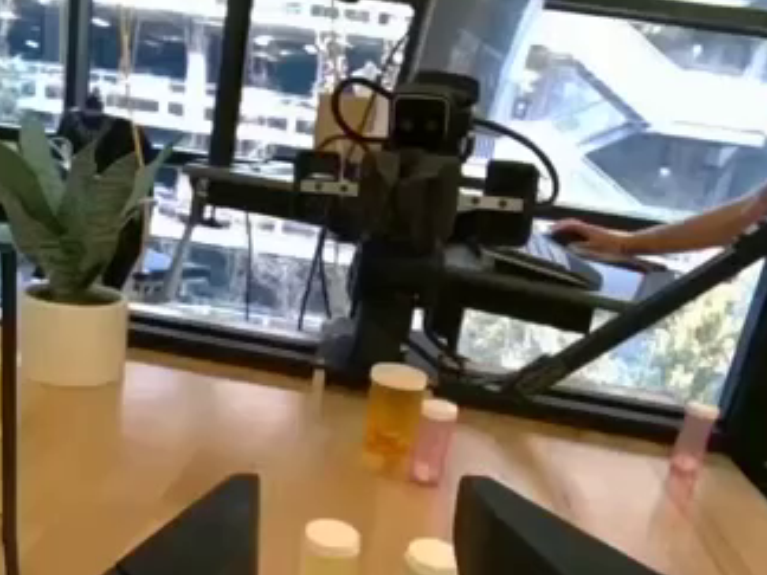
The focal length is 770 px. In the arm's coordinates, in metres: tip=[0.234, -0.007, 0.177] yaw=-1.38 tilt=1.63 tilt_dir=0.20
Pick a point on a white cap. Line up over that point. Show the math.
White cap: pixel (432, 552)
Spot straight below the gripper: below the picture
Offset right in the picture ~ 0.078 m
Offset up in the picture ~ 0.230 m
Picture right, in the arm's axes = (cos(yaw), sin(yaw)) = (cos(-1.38), sin(-1.38)) = (0.190, -0.982)
Picture up, in the arm's axes = (-sin(yaw), cos(yaw)) = (0.982, 0.190)
Move = offset right * picture right + offset up * picture up = 0.078 * (0.190, -0.982) + 0.230 * (0.982, 0.190) = (0.241, -0.033) m
New position = tip + move = (0.234, -0.007) + (0.241, -0.033) = (0.475, -0.040) m
Length of the move = sqrt(0.241**2 + (-0.033)**2) = 0.243 m
Lined up before the move (within 0.02 m)? 0.243 >= 0.02, so no
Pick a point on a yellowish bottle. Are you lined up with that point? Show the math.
Yellowish bottle: pixel (330, 540)
Spot straight below the gripper: below the picture
Offset right in the picture ~ 0.028 m
Offset up in the picture ~ 0.232 m
Picture right, in the arm's axes = (cos(yaw), sin(yaw)) = (cos(-1.38), sin(-1.38)) = (0.190, -0.982)
Picture up, in the arm's axes = (-sin(yaw), cos(yaw)) = (0.982, 0.190)
Move = offset right * picture right + offset up * picture up = 0.028 * (0.190, -0.982) + 0.232 * (0.982, 0.190) = (0.233, 0.017) m
New position = tip + move = (0.234, -0.007) + (0.233, 0.017) = (0.467, 0.010) m
Length of the move = sqrt(0.233**2 + 0.017**2) = 0.234 m
Lined up (within 0.02 m)? 0.234 >= 0.02, so no
